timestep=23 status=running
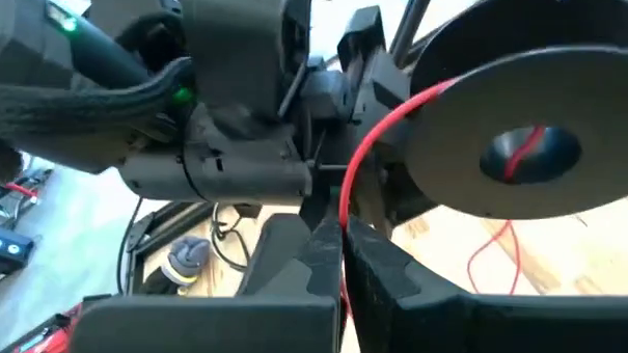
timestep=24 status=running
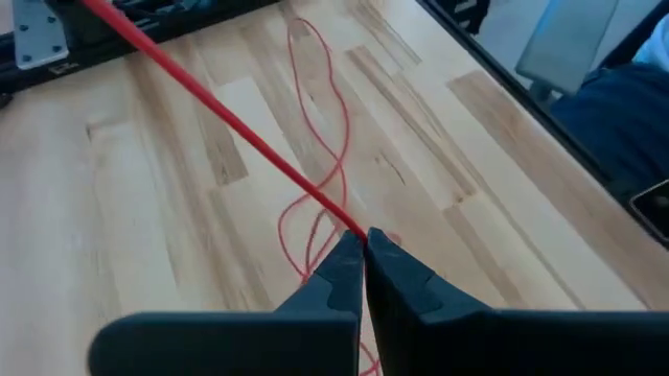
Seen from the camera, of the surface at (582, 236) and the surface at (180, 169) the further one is the surface at (180, 169).
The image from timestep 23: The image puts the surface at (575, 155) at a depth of 9.8 centimetres.
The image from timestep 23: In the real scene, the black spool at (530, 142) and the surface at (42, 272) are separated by 346.2 centimetres, point to point.
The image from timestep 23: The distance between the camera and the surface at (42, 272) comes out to 264.6 centimetres.
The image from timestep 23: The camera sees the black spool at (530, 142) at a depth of 10.7 centimetres.
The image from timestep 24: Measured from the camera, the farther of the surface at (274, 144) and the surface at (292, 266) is the surface at (274, 144).
